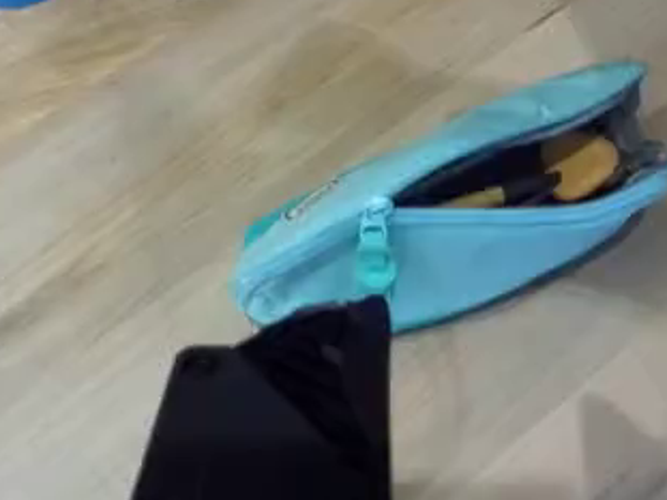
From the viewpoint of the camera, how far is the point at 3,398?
0.426 m

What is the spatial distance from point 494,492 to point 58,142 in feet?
1.044

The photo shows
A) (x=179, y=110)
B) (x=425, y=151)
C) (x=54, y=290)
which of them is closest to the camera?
(x=425, y=151)

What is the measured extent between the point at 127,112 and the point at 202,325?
0.468 feet

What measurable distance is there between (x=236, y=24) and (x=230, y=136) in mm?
78

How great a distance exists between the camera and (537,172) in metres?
0.403

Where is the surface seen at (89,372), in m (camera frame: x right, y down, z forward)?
(-0.130, 0.065, 0.427)

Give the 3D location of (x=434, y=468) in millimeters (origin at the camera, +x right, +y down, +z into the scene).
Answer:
(52, 112, 396)

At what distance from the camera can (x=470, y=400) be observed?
1.333 ft

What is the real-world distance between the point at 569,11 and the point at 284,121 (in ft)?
0.632

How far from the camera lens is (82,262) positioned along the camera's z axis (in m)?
0.449

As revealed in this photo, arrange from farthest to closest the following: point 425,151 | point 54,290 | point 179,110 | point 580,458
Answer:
point 179,110 → point 54,290 → point 580,458 → point 425,151

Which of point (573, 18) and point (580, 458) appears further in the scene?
point (573, 18)

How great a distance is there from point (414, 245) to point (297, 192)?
0.112 m

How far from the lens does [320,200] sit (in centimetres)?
37.6

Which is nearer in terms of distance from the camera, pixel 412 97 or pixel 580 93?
pixel 580 93

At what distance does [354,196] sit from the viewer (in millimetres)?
361

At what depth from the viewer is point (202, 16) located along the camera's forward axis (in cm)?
50.1

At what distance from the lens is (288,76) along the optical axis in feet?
1.580

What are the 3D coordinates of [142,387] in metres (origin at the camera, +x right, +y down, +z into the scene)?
(-0.100, 0.073, 0.422)

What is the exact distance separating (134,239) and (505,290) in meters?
0.210

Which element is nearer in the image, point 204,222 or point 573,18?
point 204,222

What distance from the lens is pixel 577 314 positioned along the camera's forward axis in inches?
16.45
